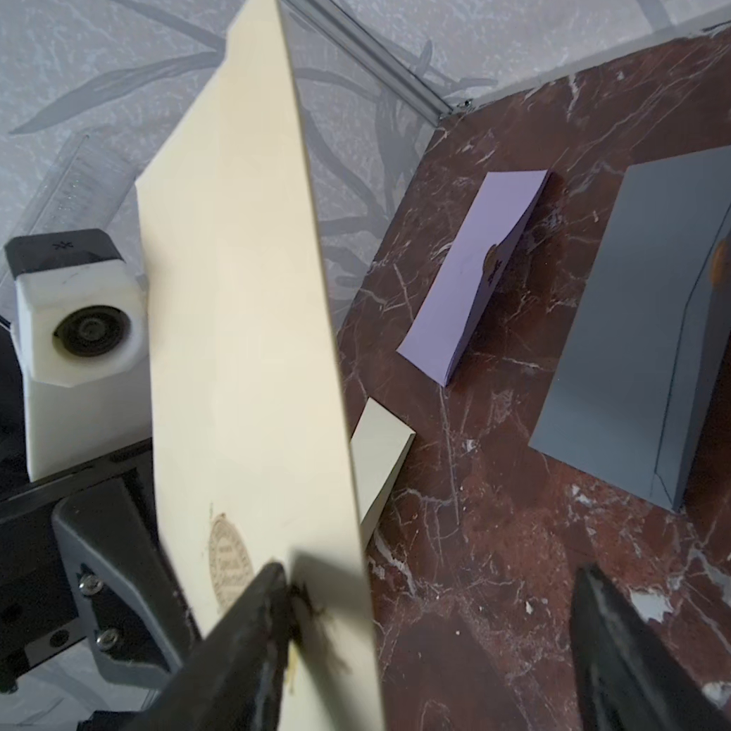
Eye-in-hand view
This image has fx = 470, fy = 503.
If the grey envelope at 627,403 and the purple envelope at 500,210 were both pushed leftward across the camera's view, which of the purple envelope at 500,210 or the grey envelope at 627,403 would be in the lead? The purple envelope.
Someone meant to say 'the right one' of the purple envelope at 500,210 and the grey envelope at 627,403, as the camera sees them, but said 'the left one' by mistake. Which did they intend, the grey envelope at 627,403 or the purple envelope at 500,210? The grey envelope.
